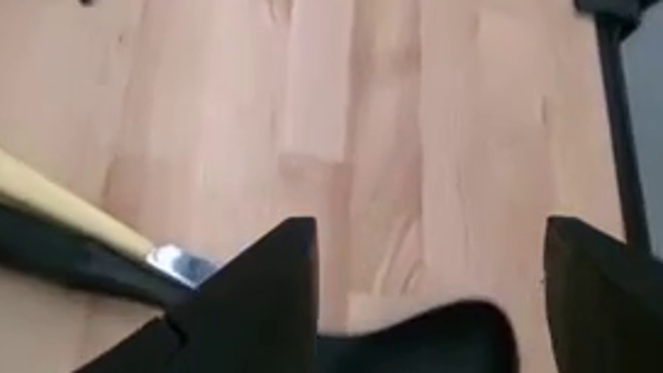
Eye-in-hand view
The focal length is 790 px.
Query: What's the distance from my viewpoint to the point at column 595, row 28?
Result: The camera is 60.3 cm from the point at column 595, row 28.
Query: Depth check: is the point at column 47, row 340 in front of the point at column 279, row 132 from the camera's point of view? (yes/no)
Result: yes
Query: which of the point at column 342, row 25 and the point at column 171, row 159 does the camera see from farther away
Result: The more distant is the point at column 342, row 25.
Query: Camera distance of the point at column 157, row 201?
Result: It's roughly 43.6 cm from the lens.
Query: Distance of the point at column 157, row 201 relative to the point at column 342, row 25?
Result: Roughly 17.7 cm in a straight line.
Query: Estimate the camera's range to the point at column 542, row 354.
Result: Depth: 47.9 cm.
Query: Based on this photo, what's the distance between the point at column 279, row 132 and the point at column 47, row 340?
Result: Estimated: 17.2 cm.
